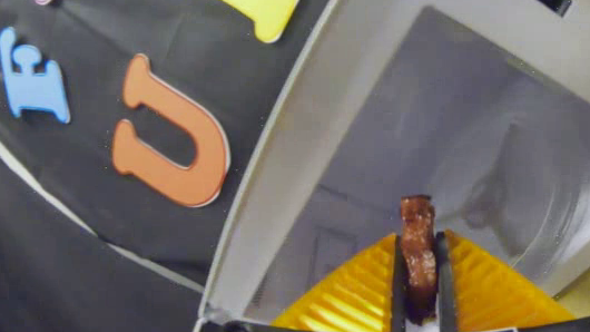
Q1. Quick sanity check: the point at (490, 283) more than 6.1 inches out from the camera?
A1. No.

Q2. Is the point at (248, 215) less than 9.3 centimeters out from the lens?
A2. No.

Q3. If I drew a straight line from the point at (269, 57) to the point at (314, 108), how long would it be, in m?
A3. ~0.498 meters.

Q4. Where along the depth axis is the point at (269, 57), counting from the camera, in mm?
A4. ~592 millimeters.

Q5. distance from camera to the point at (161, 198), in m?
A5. ~0.821 meters.

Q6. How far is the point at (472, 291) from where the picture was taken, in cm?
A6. ~8.9 centimeters.

